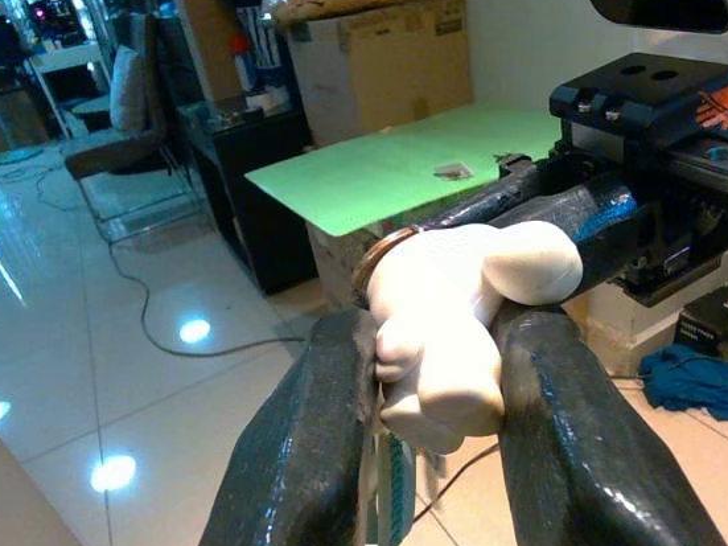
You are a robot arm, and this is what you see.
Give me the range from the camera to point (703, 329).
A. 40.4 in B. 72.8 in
A. 40.4 in

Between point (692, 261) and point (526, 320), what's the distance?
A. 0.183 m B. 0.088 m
B. 0.088 m

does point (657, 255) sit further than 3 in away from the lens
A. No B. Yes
B. Yes

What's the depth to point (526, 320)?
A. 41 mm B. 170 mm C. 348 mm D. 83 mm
D. 83 mm

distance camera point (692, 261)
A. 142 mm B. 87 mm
A. 142 mm

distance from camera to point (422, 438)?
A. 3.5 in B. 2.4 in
A. 3.5 in

